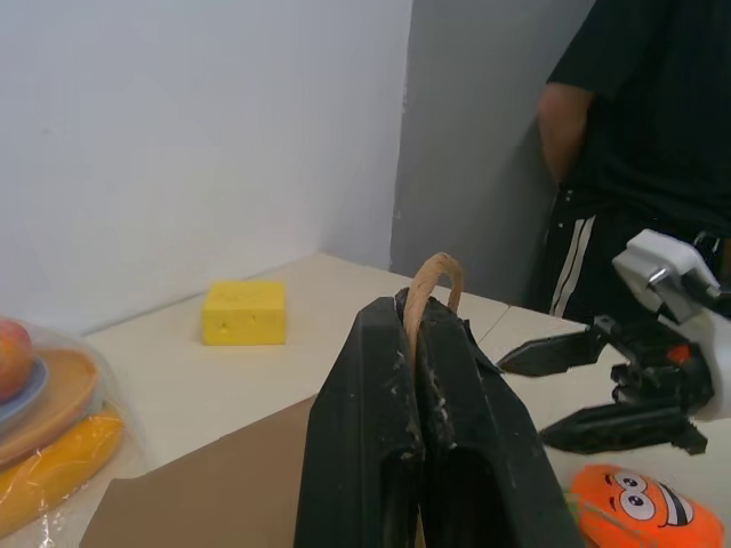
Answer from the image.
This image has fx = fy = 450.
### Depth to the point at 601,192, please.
34.1 inches

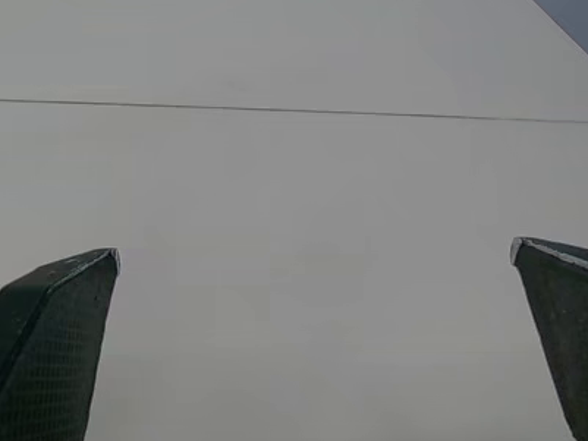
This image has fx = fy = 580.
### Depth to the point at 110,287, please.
3.9 inches

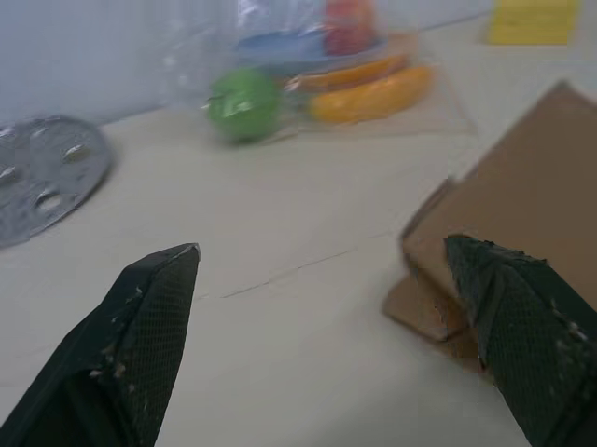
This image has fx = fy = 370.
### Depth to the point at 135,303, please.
2.6 inches

